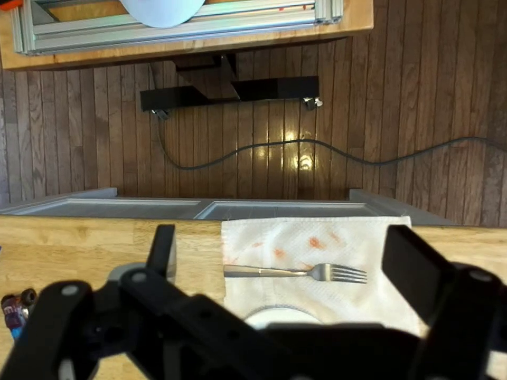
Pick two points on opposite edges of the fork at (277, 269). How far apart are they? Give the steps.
Physical size ~ 21.5 cm
Edges: (223, 267), (366, 274)
Size in pixels = sqrt((366 - 223)**2 + (274 - 267)**2) = 143 px
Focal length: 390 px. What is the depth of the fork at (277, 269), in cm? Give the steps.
Distance = focal length * physical size / size in pixels = 390 * 21.5 / 143 = 58.6 cm
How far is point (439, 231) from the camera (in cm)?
56.6
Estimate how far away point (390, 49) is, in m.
1.380
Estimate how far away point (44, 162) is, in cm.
161.8
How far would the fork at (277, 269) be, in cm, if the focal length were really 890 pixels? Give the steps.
Distance = focal length * physical size / size in pixels = 890 * 21.5 / 143 = 133.8 cm
